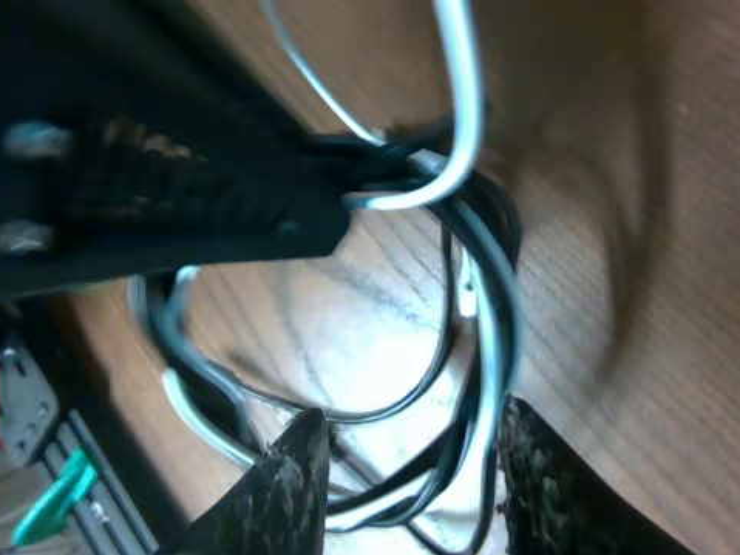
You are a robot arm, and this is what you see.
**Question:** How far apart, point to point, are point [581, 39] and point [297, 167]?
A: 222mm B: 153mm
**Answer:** B

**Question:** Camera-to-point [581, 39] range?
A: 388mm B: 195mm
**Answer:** B

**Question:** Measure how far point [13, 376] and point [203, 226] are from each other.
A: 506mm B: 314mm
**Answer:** B

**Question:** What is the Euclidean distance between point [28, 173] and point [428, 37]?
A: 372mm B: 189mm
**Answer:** B

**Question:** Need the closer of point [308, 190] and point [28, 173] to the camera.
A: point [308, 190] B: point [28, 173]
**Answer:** B

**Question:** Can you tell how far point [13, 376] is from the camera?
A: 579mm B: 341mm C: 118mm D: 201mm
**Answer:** B

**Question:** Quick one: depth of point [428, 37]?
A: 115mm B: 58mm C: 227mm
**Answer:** C

